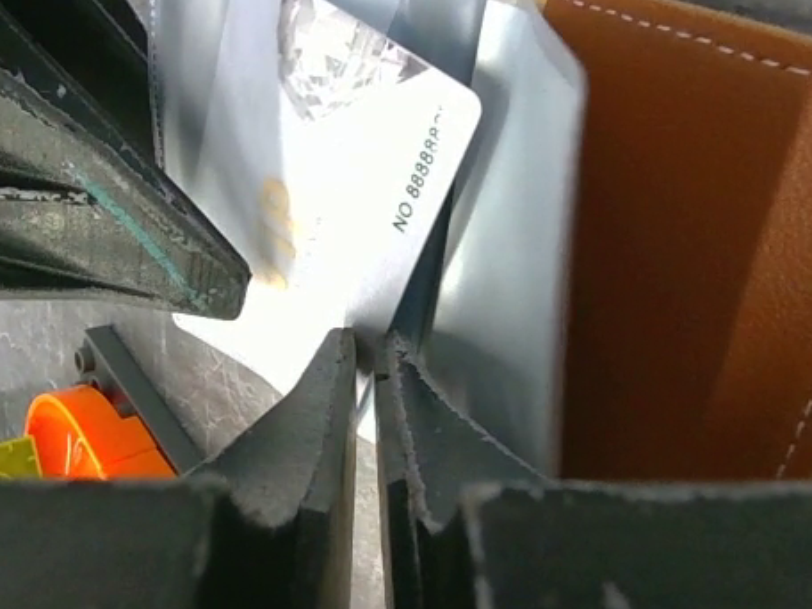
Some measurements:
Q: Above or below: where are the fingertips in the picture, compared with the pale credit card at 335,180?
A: below
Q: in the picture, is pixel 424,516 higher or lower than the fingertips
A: lower
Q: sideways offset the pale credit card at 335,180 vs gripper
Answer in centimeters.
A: 0.5 cm left
